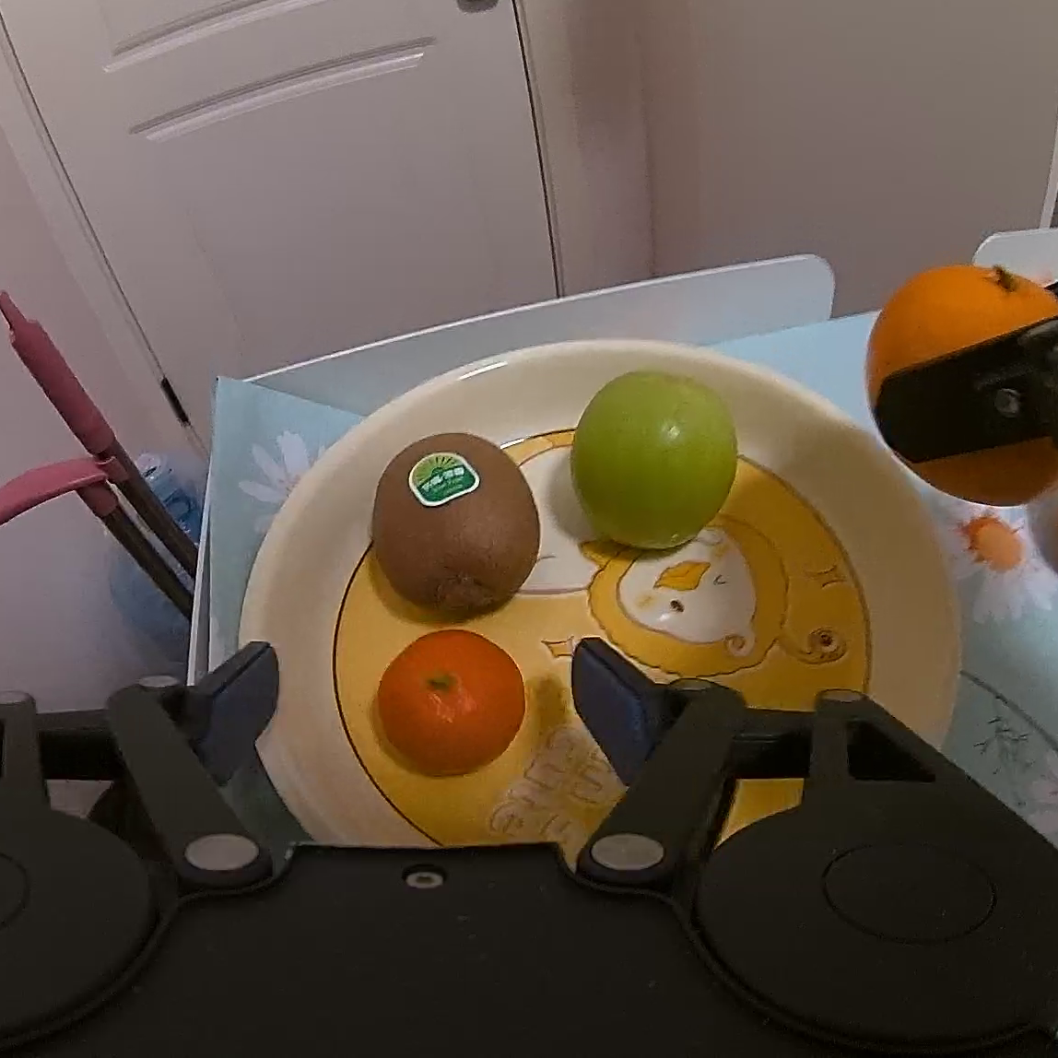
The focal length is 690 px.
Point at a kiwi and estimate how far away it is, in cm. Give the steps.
Location: (455, 523)
Opposite edges: (370, 521), (540, 532)
Apparent size = sqrt((540 - 370)^2 + (532 - 521)^2) = 170 px
True size: about 5.0 cm
Depth = focal length * true size / apparent size = 690 * 5.0 / 170 = 20.3 cm
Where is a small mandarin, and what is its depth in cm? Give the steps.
Location: (451, 699)
Opposite edges: (395, 755), (505, 653)
Apparent size = sqrt((505 - 395)^2 + (755 - 653)^2) = 150 px
True size: about 3.8 cm
Depth = focal length * true size / apparent size = 690 * 3.8 / 150 = 17.5 cm
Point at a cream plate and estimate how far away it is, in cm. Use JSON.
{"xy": [896, 524], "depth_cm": 16.9}
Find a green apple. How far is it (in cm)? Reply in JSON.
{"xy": [653, 460], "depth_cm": 18.4}
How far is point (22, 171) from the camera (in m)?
0.892
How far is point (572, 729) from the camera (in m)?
0.177
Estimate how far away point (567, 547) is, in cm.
22.0
